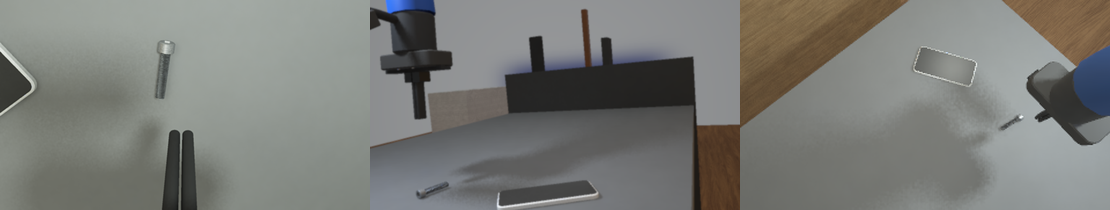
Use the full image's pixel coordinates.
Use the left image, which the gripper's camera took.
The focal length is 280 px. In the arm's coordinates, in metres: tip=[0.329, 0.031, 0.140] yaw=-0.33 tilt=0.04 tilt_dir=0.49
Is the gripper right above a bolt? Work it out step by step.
Bolt: at (163, 67)
Spot straight below the gripper: (179, 72)
Offset right in the picture ~ -0.015 m
Offset up in the picture ~ 0.010 m
Picture right, in the arm's axes = (cos(yaw), sin(yaw)) = (cos(-0.33), sin(-0.33)) = (0.946, -0.324)
Picture up, in the arm's axes = (-sin(yaw), cos(yaw)) = (0.324, 0.946)
Move = offset right * picture right + offset up * picture up = -0.015 * (0.946, -0.324) + 0.010 * (0.324, 0.946) = (-0.011, 0.014) m
Target = tip + move = (0.329, 0.031) + (-0.011, 0.014) = (0.318, 0.045) m
Length of the move = sqrt((-0.011)**2 + 0.014**2) = 0.018 m
Lined up (within 0.02 m)? 0.018 < 0.02, so yes
